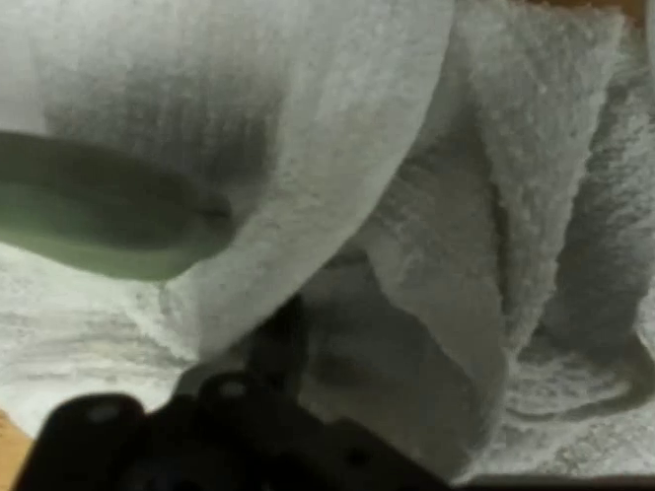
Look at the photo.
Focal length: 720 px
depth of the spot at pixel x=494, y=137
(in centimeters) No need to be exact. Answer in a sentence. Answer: It's about 15cm away.
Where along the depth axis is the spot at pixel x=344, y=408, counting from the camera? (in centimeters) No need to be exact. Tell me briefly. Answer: Estimated at 15cm.
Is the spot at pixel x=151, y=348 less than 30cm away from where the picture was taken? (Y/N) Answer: Y
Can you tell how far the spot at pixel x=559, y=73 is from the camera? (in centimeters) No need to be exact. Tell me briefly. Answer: Roughly 14cm.
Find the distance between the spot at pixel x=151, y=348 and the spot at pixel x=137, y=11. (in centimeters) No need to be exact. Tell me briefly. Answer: About 7cm, straight-line.
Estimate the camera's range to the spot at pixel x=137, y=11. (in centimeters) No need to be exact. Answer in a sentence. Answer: I'd estimate 14cm.
